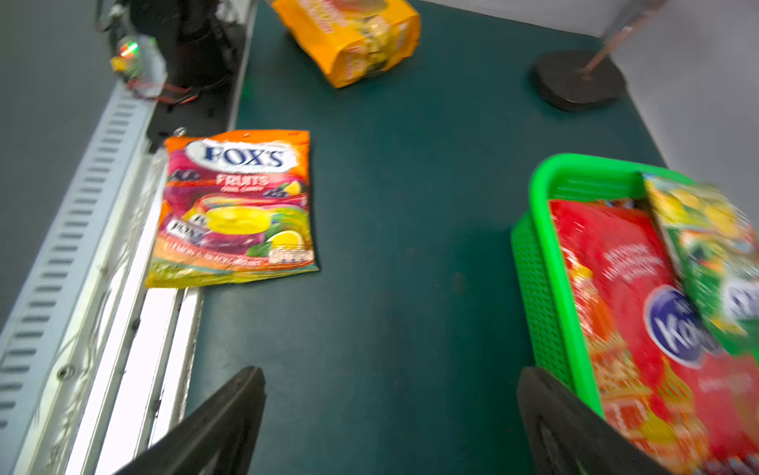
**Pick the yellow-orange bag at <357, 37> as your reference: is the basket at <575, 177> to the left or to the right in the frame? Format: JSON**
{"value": "right"}

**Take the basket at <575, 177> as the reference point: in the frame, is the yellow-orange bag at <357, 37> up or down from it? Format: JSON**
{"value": "up"}

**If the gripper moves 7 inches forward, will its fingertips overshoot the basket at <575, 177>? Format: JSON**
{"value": false}

